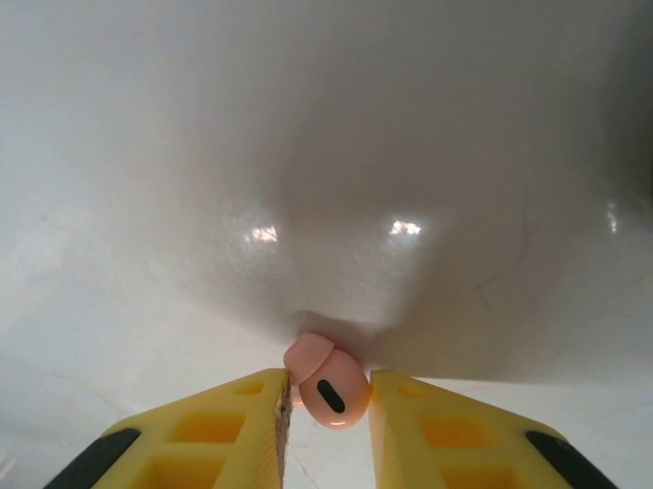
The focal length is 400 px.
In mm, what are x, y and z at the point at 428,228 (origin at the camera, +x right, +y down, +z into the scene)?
(18, -3, 69)

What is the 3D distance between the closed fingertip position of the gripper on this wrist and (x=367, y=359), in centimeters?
1.1

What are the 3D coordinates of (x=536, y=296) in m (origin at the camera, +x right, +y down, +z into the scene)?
(0.038, 0.010, 0.072)

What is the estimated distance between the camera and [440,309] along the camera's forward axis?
0.080 meters

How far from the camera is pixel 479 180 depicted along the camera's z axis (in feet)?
0.202

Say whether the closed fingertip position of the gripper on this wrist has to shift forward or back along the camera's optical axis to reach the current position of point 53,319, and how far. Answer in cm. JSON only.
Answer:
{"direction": "forward", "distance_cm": 2.8}

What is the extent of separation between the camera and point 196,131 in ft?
0.227

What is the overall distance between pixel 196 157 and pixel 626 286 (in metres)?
0.077

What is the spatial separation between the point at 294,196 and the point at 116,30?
0.124 feet

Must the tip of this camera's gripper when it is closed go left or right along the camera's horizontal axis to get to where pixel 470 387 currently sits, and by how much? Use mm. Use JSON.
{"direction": "right", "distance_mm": 32}

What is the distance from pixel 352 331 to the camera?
0.090 meters

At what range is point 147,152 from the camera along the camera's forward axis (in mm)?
74

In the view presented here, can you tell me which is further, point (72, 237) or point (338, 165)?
point (72, 237)

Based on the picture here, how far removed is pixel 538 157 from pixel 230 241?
0.189 feet

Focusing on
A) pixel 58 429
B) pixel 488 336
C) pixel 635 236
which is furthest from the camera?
pixel 58 429

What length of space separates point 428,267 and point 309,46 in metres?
0.043

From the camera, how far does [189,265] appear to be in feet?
0.297

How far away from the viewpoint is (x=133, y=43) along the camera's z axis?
0.062m

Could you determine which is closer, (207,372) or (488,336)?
(488,336)

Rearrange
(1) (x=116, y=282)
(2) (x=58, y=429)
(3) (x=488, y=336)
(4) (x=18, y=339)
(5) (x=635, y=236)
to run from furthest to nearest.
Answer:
(2) (x=58, y=429) > (4) (x=18, y=339) > (1) (x=116, y=282) > (3) (x=488, y=336) > (5) (x=635, y=236)

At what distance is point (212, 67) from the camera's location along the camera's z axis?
0.201 feet

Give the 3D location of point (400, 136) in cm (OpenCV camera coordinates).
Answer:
(1.1, -1.6, 6.0)

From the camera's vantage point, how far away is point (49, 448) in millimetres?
206

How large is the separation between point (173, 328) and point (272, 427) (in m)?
0.052

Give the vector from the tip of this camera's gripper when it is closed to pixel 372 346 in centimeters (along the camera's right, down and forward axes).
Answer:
(1.0, -1.0, -0.2)

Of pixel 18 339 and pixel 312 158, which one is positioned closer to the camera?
pixel 312 158

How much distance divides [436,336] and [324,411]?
2.9 cm
